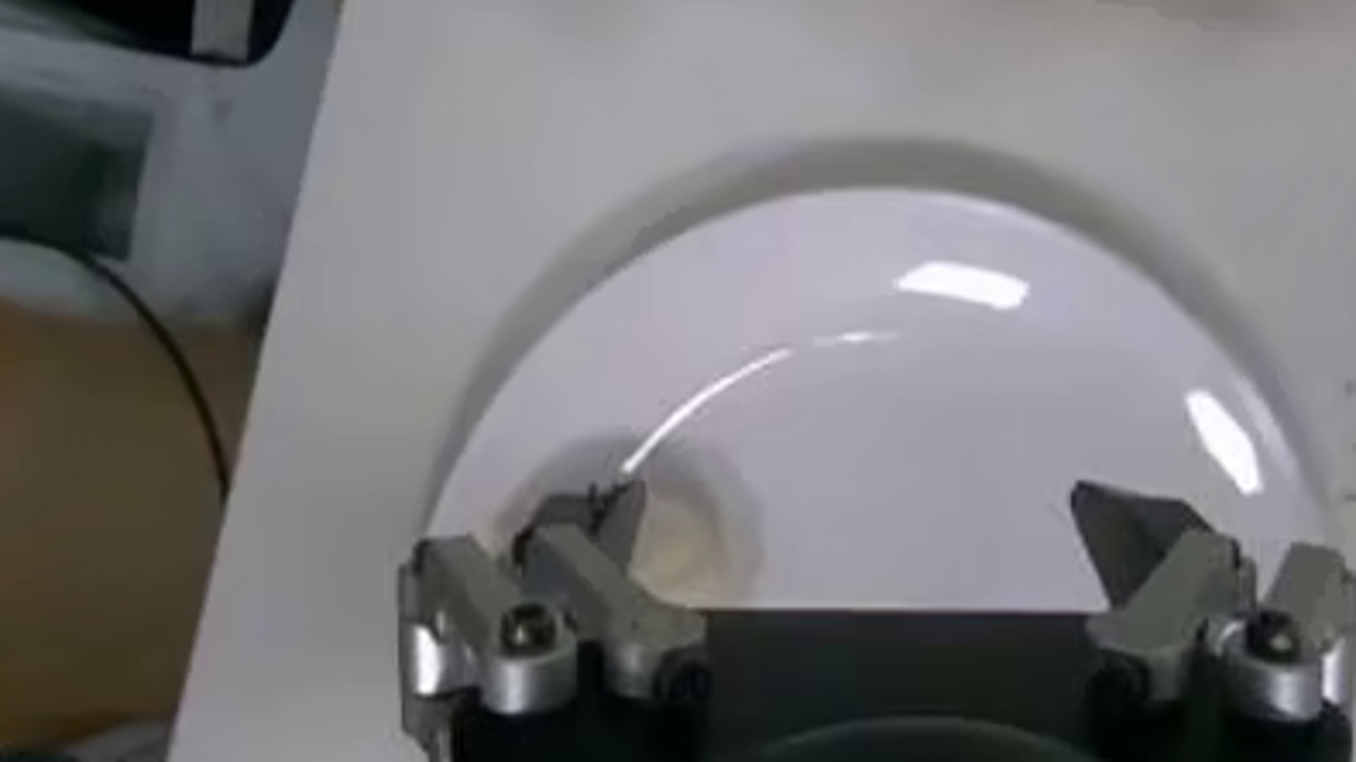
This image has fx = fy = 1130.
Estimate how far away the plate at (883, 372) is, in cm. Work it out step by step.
Physical span ≈ 26.8 cm
Edge pixels: (494, 391), (1266, 403)
Span in the image = √((1266 − 494)² + (403 − 391)²) = 772 px
Distance = focal length × physical span / span in the image = 1130 × 26.8 / 772 = 39.2 cm
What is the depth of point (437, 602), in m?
0.17
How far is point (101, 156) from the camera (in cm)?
89.2
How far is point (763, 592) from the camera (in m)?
0.39
